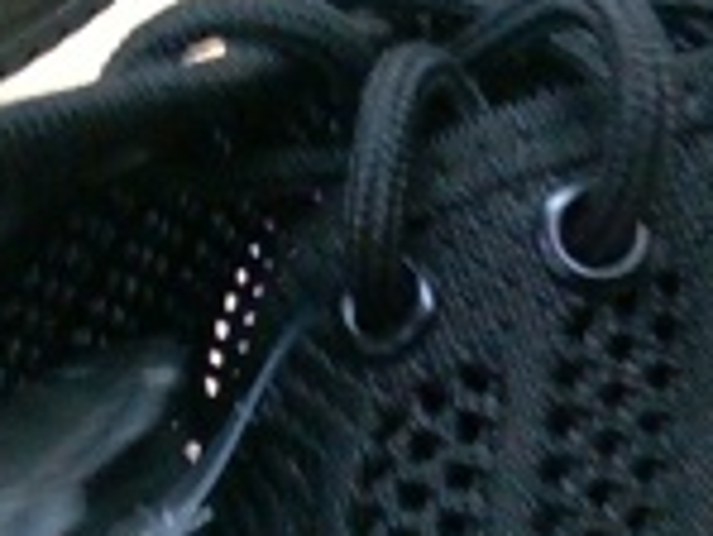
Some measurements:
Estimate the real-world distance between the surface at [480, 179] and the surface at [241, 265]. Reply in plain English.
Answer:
The direct distance between the surface at [480, 179] and the surface at [241, 265] works out to 2.3 cm.
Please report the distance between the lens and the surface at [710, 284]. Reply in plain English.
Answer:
The depth at the surface at [710, 284] is 9.6 cm.
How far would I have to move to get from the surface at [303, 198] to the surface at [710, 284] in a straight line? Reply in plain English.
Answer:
The 3D distance between the surface at [303, 198] and the surface at [710, 284] comes to 3.9 cm.
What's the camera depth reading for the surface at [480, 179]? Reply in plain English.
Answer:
The estimated depth of the surface at [480, 179] from the camera is 9.6 cm.
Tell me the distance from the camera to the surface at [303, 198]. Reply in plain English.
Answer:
Along the camera's viewing axis, the surface at [303, 198] is 9.8 cm out.
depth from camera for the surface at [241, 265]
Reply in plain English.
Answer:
In camera coordinates, the surface at [241, 265] has a depth of 9.9 cm.
